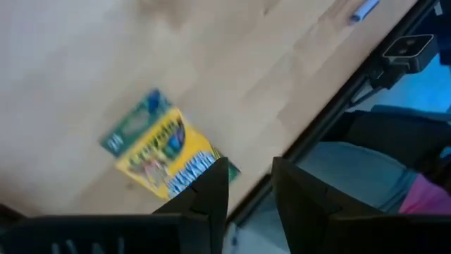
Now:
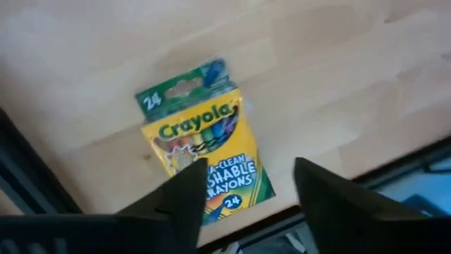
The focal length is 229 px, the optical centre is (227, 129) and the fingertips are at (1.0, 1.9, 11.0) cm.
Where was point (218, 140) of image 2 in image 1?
[177, 149]
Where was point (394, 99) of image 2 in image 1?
[300, 64]
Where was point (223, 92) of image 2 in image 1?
[166, 113]
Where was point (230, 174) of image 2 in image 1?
[197, 170]
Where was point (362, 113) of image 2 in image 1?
[282, 82]
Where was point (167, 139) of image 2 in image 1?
[138, 164]
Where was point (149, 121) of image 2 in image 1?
[118, 157]
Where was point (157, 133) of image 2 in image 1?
[128, 164]
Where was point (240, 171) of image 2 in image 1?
[204, 164]
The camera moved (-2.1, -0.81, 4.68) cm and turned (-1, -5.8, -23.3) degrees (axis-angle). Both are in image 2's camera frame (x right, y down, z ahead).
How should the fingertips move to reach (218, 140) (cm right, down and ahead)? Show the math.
Match in image 1: (177, 149)
Lens distortion: small
Corrected for the turn = (177, 149) rotated by (1, 5.8, 23.3) degrees = (197, 128)
Parallax in x = 197 - 218 = -21 px
Pixels from centre = 197 - 227 = -30 px
Depth = (focal length * move right - pixels from centre * move ahead) / parallax = (229 * (-2.1) - (-30) * 4.68) / (-21) = (-480.9 - (-140.4)) / (-21) = -340.5 / (-21) = 16.2 cm
Right of the camera = (x - centre x) * depth / focal length = (218 - 227) * 16.2 / 229 = -0.6 cm
Down from the camera = (y - centre y) * depth / focal length = (140 - 129) * 16.2 / 229 = 0.8 cm
Offset = (right, down, depth) - fingertips = (-0.6, 0.8, 16.2) - (1.0, 1.9, 11.0) = (-1.6, -1.1, 5.2) cm
Would closing now pinch that exact spot? no
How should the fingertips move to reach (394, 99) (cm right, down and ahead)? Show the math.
Match in image 1: (300, 64)
Lens distortion: small
Corrected for the turn = (300, 64) rotated by (1, 5.8, 23.3) degrees = (348, 98)
Parallax in x = 348 - 394 = -46 px
Pixels from centre = 348 - 227 = 121 px
Depth = (focal length * move right - pixels from centre * move ahead) / parallax = (229 * (-2.1) - 121 * 4.68) / (-46) = (-480.9 - 566.28) / (-46) = -1047.18 / (-46) = 22.8 cm
Right of the camera: about 16.9 cm
Down from the camera: about -3.0 cm
Offset = (right, down, depth) - fingertips = (16.9, -3.0, 22.8) - (1.0, 1.9, 11.0) = (15.9, -4.9, 11.8) cm
Would closing now pinch that exact spot? no
